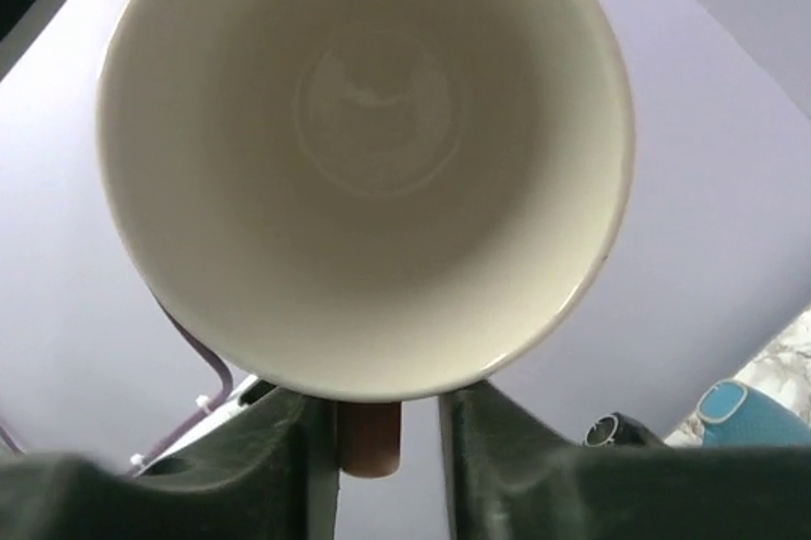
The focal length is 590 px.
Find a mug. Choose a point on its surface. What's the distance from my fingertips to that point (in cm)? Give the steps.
Where the fingertips would meet: pixel (396, 348), depth ~ 14.9 cm
Mug: pixel (366, 104), depth ~ 13.4 cm
Forward = object depth - fingertip depth = 13.4 - 14.9 = -1.5 cm
Right of the fingertips ~ -0.6 cm
Down from the fingertips ~ -5.7 cm
Total distance = sqrt(forward**2 + right**2 + down**2) = sqrt((-1.5)**2 + (-0.6)**2 + (-5.7)**2) = 5.9 cm
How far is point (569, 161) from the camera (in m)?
0.102
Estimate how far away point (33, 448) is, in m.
0.793
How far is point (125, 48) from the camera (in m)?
0.089
